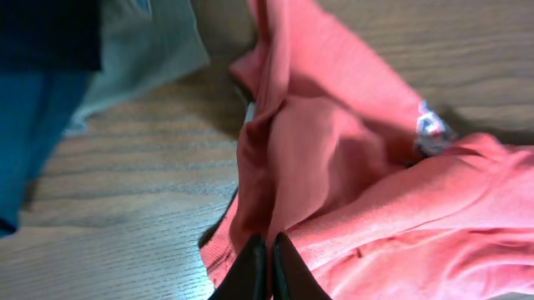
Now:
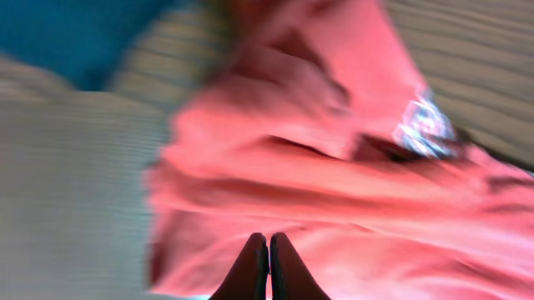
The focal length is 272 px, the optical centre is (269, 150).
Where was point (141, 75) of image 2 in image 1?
[62, 197]
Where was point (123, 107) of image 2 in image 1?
[51, 234]
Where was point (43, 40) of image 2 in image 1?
out of view
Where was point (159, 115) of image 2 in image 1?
[93, 229]
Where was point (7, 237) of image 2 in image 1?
out of view
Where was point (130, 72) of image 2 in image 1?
[50, 197]
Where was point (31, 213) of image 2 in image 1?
out of view
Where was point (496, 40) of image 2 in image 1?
[389, 65]
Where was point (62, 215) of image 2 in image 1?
out of view
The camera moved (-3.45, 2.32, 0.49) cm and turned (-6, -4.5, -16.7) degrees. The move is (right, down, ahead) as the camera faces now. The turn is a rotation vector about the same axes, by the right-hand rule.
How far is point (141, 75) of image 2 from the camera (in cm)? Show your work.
In image 1: (62, 197)
Lens distortion: small
Corrected for the turn = (62, 197) rotated by (6, 4.5, 16.7) degrees = (93, 112)
Disparity in x = 93 − 141 = -48 px
Pixels from centre = 93 − 269 = -176 px
Depth = (focal length × move right − pixels from centre × move ahead) ÷ disparity = (272 × (-3.45) − (-176) × 0.49) ÷ (-48) = (-938.4 − (-86.24)) ÷ (-48) = -852.16 ÷ (-48) = 17.8 cm
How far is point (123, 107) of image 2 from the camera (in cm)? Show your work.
In image 1: (51, 234)
Lens distortion: small
Corrected for the turn = (51, 234) rotated by (6, 4.5, 16.7) degrees = (77, 142)
Disparity in x = 77 − 123 = -46 px
Pixels from centre = 77 − 269 = -192 px
Depth = (focal length × move right − pixels from centre × move ahead) ÷ disparity = (272 × (-3.45) − (-192) × 0.49) ÷ (-46) = (-938.4 − (-94.08)) ÷ (-46) = -844.32 ÷ (-46) = 18.4 cm
